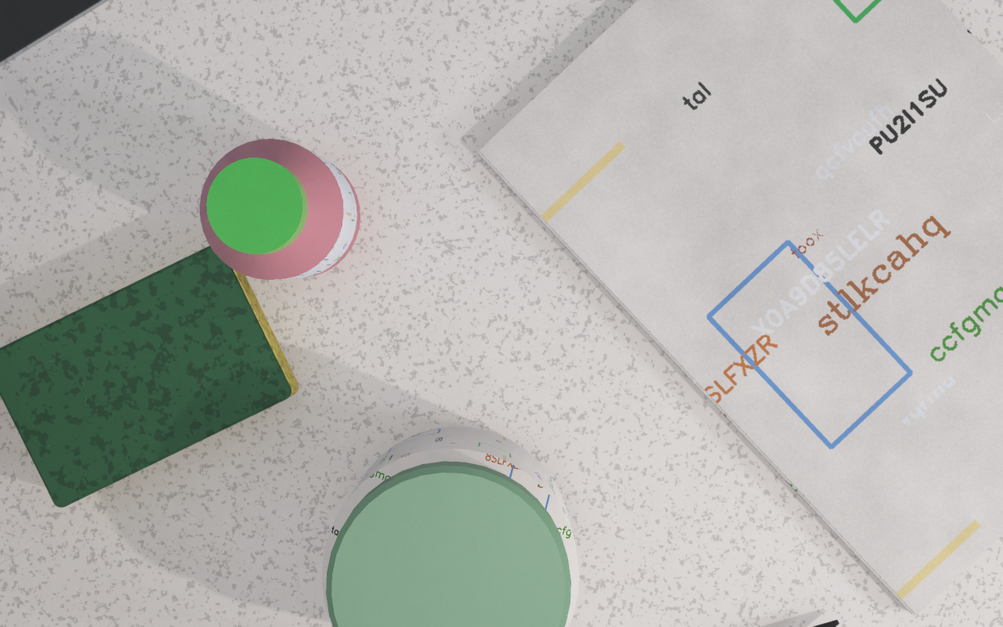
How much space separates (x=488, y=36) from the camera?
0.591m

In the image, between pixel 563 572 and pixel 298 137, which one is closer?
pixel 563 572

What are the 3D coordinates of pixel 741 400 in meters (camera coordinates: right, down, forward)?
(0.090, 0.033, 0.586)

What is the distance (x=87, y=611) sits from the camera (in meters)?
0.598

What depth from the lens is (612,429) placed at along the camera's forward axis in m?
0.595

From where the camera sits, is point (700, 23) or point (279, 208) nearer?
point (279, 208)

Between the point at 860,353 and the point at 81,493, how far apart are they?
0.291 m

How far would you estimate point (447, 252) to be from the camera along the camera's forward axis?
1.947 feet

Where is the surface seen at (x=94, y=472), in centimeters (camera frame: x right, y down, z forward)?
(-14.7, 5.7, 56.9)

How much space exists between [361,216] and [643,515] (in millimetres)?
156

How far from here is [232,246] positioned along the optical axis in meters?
0.490

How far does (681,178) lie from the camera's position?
58.3cm

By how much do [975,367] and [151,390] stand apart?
30.4 cm

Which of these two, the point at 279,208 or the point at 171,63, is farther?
the point at 171,63

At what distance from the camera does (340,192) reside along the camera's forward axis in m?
0.529

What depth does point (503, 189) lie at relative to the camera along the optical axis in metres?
0.593

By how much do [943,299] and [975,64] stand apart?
0.087 metres

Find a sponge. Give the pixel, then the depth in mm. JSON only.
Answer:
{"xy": [142, 375], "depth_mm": 568}
